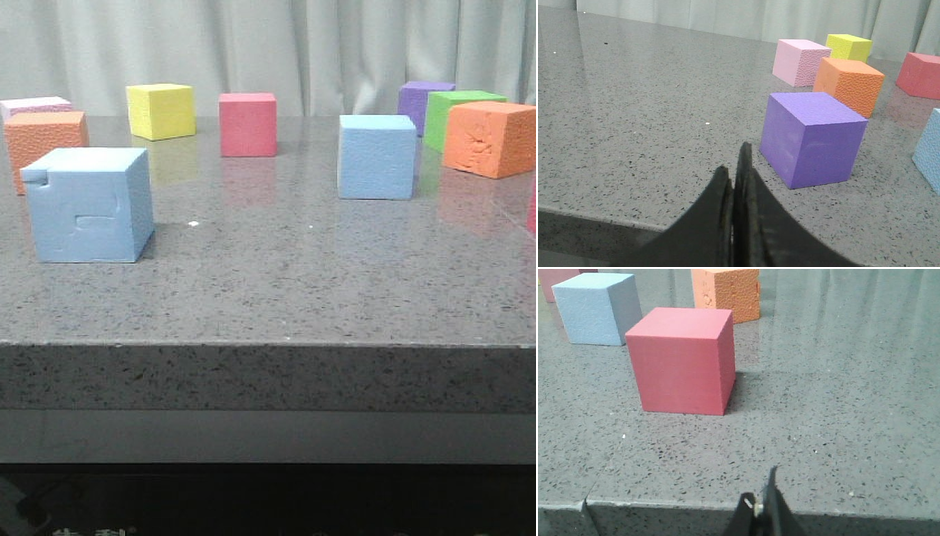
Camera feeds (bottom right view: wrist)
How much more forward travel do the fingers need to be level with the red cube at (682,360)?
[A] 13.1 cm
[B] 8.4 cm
[A] 13.1 cm
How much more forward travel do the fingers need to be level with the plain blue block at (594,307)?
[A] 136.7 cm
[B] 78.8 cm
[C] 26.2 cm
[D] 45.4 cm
[C] 26.2 cm
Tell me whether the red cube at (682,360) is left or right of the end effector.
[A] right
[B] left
[B] left
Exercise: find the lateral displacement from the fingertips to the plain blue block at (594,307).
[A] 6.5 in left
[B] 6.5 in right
[A] 6.5 in left
